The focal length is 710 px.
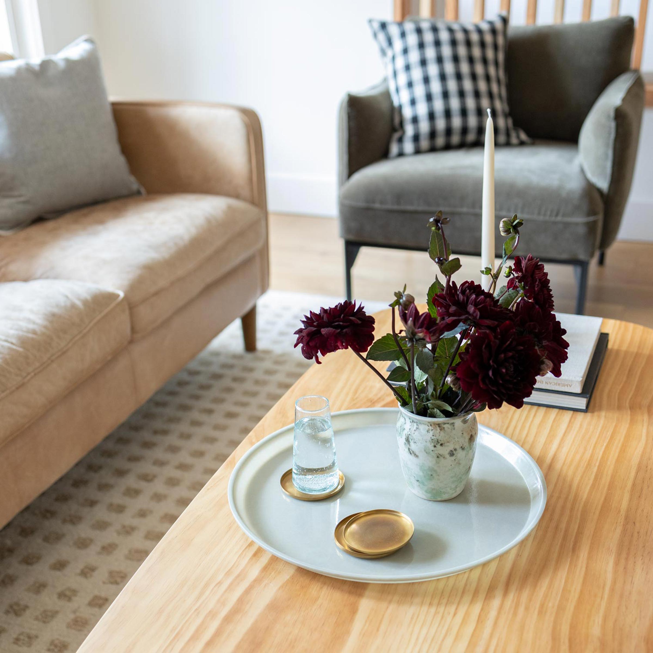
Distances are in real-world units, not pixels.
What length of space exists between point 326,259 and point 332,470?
209cm

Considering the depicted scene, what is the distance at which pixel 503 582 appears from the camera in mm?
731

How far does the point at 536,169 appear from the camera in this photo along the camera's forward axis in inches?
82.7

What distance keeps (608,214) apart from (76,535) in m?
1.64

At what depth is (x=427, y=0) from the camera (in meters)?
2.96

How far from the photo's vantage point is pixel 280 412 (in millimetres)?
1071

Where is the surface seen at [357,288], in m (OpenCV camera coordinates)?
(0.12, -0.14, 2.63)

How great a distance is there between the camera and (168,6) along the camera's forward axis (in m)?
3.40

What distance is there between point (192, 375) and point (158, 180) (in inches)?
24.2

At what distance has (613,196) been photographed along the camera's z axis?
6.71 ft

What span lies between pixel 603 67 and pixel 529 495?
1997 mm

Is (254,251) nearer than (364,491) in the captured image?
No

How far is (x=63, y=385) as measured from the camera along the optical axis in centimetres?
129

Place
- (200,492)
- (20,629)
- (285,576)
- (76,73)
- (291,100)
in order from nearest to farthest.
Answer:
(285,576) → (200,492) → (20,629) → (76,73) → (291,100)

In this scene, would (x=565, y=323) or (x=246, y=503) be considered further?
(x=565, y=323)

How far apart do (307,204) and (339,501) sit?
2.80 metres

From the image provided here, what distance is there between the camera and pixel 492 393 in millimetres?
667

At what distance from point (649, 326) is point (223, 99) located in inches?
89.6

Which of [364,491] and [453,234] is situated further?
[453,234]

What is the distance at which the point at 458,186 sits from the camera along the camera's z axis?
6.92 ft

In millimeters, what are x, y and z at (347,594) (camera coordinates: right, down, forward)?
(21, 272, 726)

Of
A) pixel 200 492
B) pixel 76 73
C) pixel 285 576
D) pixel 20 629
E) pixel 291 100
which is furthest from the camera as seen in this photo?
pixel 291 100

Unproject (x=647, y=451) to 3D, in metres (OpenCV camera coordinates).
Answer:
(0.43, 0.17, 0.96)
